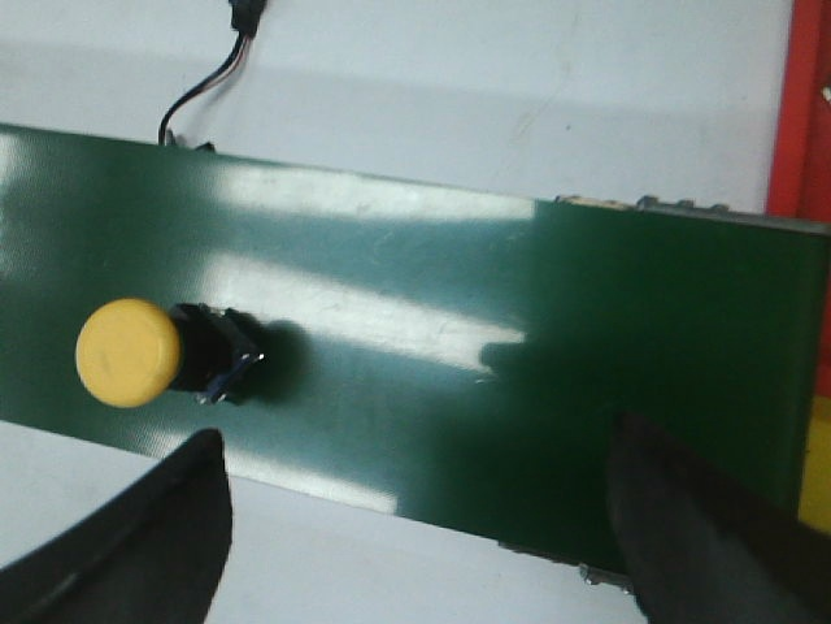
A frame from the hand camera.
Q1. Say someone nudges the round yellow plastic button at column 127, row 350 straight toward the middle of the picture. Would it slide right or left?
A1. right

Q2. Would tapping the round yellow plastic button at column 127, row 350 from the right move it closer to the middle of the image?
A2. no

